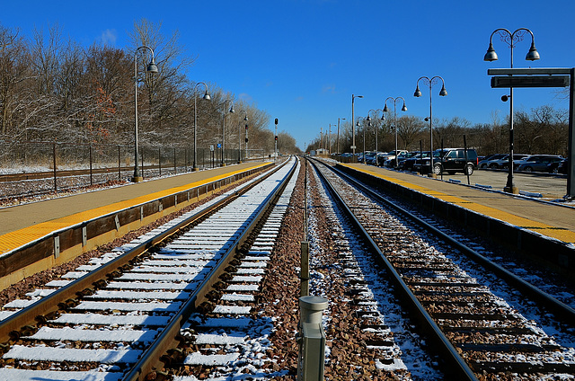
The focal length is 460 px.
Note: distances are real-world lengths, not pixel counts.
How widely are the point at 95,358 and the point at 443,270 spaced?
595 centimetres

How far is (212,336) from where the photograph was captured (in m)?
5.03

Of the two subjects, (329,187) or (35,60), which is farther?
(35,60)

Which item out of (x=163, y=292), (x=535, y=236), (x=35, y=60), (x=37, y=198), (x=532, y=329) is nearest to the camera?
(x=532, y=329)

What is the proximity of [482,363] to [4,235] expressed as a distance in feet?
28.3

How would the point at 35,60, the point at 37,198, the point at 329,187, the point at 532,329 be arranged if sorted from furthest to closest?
1. the point at 35,60
2. the point at 329,187
3. the point at 37,198
4. the point at 532,329

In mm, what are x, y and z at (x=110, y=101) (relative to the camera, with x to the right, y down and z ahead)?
(-19456, -9753, 50844)

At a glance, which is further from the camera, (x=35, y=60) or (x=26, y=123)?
(x=35, y=60)

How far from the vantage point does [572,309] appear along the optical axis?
5.74 metres

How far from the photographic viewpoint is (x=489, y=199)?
17453 mm

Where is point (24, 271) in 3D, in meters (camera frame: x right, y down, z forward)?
(-4.27, 1.32, 7.50)

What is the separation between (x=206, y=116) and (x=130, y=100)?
20.8m

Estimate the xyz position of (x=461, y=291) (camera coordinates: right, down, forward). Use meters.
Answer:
(2.61, 1.52, 6.94)

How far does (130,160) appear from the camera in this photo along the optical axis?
1924 inches

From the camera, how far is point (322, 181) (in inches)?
1374

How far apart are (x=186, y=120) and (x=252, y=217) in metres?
52.6

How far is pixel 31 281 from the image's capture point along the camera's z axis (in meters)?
7.31

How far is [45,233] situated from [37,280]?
1.46 m

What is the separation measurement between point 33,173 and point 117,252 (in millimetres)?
23339

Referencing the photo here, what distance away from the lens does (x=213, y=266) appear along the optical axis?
8094 mm

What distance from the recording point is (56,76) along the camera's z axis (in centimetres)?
5519

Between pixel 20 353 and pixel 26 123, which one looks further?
pixel 26 123

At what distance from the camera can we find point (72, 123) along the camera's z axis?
1854 inches
